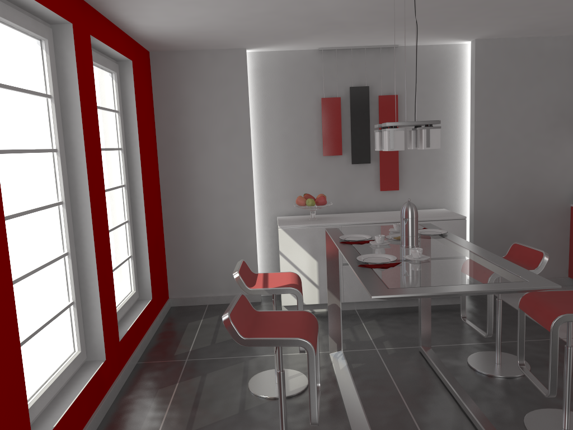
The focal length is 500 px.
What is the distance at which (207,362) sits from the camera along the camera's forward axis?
151 inches

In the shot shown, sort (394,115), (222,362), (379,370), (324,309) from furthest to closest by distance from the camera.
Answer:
(394,115), (324,309), (222,362), (379,370)

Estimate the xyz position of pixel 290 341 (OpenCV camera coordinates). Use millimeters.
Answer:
(20, 591, 2313)

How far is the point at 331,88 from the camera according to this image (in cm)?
520

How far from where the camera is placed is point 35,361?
2555 mm

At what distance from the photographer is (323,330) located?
14.4ft

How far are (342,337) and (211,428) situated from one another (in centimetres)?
127

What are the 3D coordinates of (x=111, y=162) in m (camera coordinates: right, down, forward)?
(-1.39, -0.42, 3.94)

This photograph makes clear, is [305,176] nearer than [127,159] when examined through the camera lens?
No

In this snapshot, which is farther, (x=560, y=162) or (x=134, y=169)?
(x=560, y=162)

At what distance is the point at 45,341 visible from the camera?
268 cm

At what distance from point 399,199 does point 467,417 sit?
2830mm

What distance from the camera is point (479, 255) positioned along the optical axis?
2.68 m

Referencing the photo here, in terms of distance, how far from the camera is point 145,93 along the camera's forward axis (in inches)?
183

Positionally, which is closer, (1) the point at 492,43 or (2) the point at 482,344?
(2) the point at 482,344

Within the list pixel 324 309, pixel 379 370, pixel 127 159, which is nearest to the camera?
pixel 379 370

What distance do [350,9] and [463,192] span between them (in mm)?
2607

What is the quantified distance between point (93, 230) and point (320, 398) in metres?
1.81

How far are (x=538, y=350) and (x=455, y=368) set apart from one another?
0.74 meters

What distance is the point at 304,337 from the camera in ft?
7.67

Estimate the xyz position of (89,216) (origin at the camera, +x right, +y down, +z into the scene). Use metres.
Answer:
(-1.23, 0.01, 3.11)

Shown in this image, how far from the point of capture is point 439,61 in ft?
17.1

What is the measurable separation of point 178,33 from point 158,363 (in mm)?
2703
